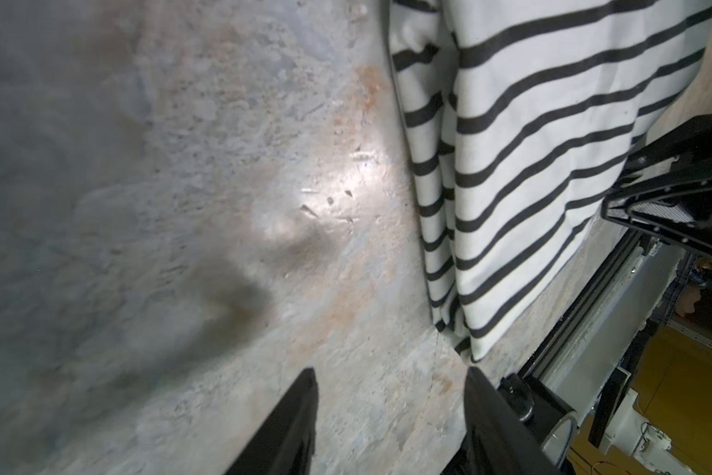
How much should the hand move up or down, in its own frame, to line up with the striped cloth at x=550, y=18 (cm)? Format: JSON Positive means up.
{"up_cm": 9.2}
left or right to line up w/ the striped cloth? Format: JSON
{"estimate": "right"}
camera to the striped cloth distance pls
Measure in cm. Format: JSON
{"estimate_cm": 10.0}
